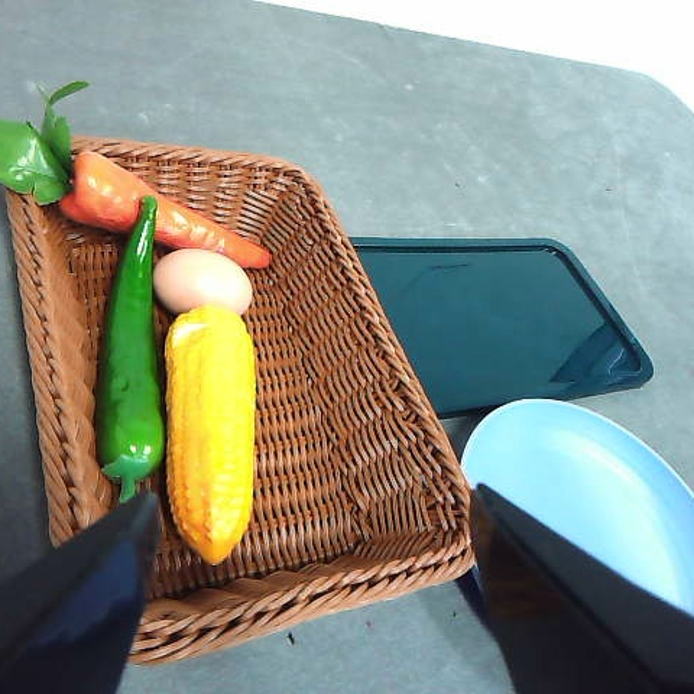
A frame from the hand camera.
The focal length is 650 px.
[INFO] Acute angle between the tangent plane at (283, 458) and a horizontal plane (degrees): 2
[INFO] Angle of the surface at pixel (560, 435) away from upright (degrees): 45
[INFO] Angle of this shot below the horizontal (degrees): 45
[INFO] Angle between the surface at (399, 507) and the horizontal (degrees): 63
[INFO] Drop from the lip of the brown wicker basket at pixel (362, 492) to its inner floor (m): 0.057
